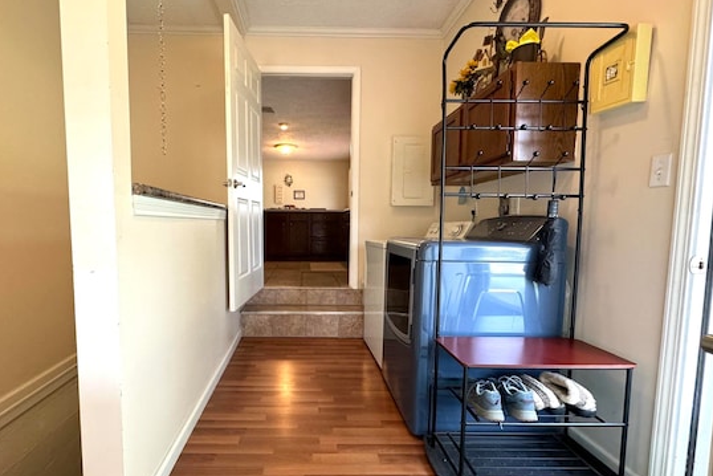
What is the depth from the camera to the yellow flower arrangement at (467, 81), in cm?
210.7
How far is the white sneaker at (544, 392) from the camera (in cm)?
129.8
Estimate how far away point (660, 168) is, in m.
1.22
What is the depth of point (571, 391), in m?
1.29
